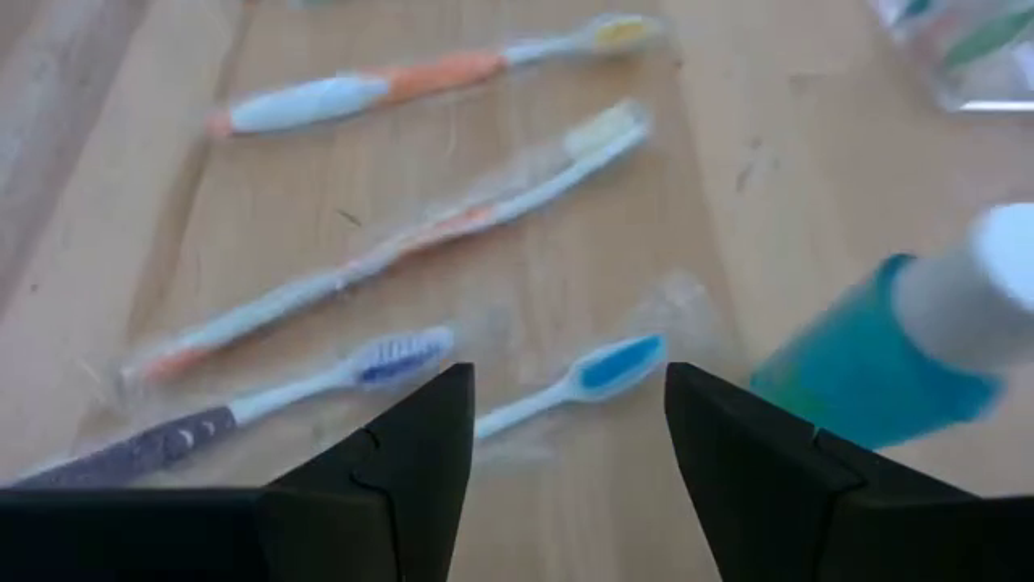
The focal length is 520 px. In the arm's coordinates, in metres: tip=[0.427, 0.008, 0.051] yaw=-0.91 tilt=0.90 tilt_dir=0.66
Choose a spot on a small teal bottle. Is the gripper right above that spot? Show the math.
Small teal bottle: pixel (881, 359)
Spot straight below the gripper: (555, 444)
Error right in the image ≈ 0.060 m
Error up in the image ≈ 0.001 m
Image right, in the arm's axes = (cos(yaw), sin(yaw)) = (cos(-0.91), sin(-0.91)) = (0.614, -0.790)
Image up, in the arm's axes = (-sin(yaw), cos(yaw)) = (0.790, 0.614)
Move = error right × image right + error up × image up = 0.060 × (0.614, -0.790) + 0.001 × (0.790, 0.614) = (0.038, -0.047) m
Target = tip + move = (0.427, 0.008) + (0.038, -0.047) = (0.465, -0.039) m
Length of the move = √(0.038² + (-0.047)²) = 0.060 m
Lined up (within 0.02 m)? 0.060 ≥ 0.02, so no
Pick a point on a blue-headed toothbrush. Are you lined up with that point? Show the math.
Blue-headed toothbrush: pixel (569, 383)
Spot straight below the gripper: (555, 444)
Error right in the image ≈ 0.005 m
Error up in the image ≈ 0.018 m
Image right, in the arm's axes = (cos(yaw), sin(yaw)) = (cos(-0.91), sin(-0.91)) = (0.614, -0.790)
Image up, in the arm's axes = (-sin(yaw), cos(yaw)) = (0.790, 0.614)
Move = error right × image right + error up × image up = 0.005 × (0.614, -0.790) + 0.018 × (0.790, 0.614) = (0.017, 0.007) m
Target = tip + move = (0.427, 0.008) + (0.017, 0.007) = (0.444, 0.015) m
Length of the move = √(0.017² + 0.007²) = 0.018 m
Lined up (within 0.02 m)? 0.018 < 0.02, so yes
